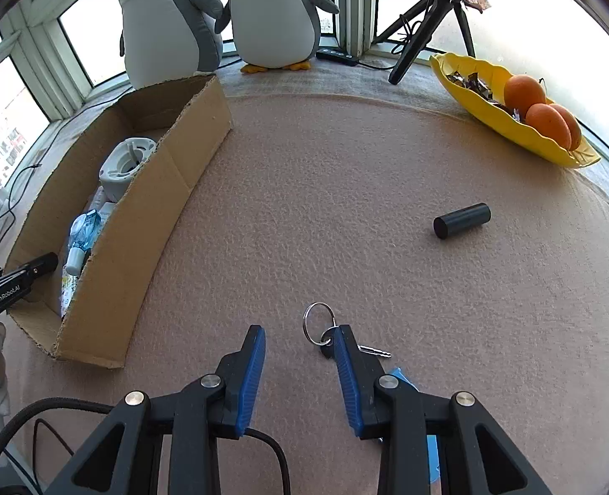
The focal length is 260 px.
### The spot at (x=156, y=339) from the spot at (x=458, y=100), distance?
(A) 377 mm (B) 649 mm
(A) 377 mm

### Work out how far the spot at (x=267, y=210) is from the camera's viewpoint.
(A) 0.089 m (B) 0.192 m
(B) 0.192 m

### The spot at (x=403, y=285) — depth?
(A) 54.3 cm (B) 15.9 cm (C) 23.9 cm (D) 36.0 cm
(B) 15.9 cm

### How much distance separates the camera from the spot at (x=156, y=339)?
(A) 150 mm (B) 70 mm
(A) 150 mm

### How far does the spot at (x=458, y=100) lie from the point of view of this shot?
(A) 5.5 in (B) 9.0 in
(B) 9.0 in

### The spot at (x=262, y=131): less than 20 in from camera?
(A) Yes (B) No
(A) Yes

